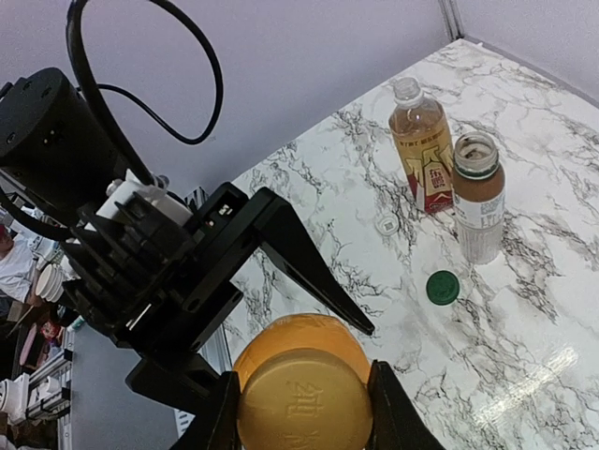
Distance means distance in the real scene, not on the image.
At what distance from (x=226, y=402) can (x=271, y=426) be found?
0.57 inches

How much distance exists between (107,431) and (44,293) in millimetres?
377

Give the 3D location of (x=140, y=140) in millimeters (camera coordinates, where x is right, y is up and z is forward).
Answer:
(-314, 171, 608)

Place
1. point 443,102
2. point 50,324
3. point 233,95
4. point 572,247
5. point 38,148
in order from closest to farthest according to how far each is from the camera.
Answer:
point 38,148, point 572,247, point 443,102, point 233,95, point 50,324

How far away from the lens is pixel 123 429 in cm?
44.9

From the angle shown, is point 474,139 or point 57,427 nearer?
point 474,139

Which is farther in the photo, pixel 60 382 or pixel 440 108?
pixel 60 382

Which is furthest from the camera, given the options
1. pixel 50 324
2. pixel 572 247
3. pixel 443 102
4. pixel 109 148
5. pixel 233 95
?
pixel 50 324

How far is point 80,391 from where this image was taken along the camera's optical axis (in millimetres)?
560

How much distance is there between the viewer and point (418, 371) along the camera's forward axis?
1.008 feet

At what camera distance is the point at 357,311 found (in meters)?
0.15

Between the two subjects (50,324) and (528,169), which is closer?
(528,169)

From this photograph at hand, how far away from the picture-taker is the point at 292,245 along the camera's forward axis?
0.490ft

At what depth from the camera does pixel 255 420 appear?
7.8 cm

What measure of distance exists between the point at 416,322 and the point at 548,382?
0.17 meters

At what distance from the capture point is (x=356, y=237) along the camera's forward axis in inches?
17.66

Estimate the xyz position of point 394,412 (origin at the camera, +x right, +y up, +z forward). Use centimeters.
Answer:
(2.6, -4.7, 6.8)

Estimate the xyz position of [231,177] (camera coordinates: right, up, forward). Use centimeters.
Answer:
(-14.1, 10.5, 74.5)

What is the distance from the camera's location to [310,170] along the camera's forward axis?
57.9 cm

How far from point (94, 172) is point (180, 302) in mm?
79

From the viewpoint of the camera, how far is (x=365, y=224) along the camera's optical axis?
453 mm

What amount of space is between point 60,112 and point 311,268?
13.9 cm

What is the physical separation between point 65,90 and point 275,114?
578mm
